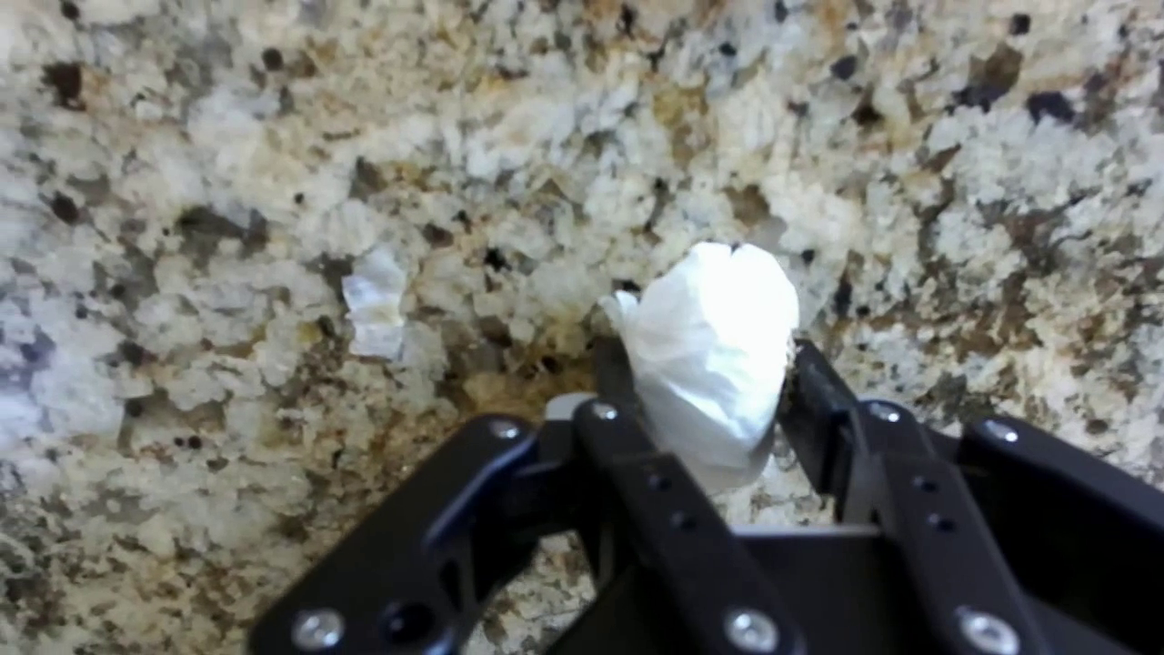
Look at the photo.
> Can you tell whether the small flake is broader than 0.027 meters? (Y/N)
N
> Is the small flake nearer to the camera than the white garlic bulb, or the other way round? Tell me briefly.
the white garlic bulb
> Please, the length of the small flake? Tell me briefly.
It's about 0.028 meters long.
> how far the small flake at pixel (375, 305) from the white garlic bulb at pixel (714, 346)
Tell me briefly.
It's about 0.086 meters.
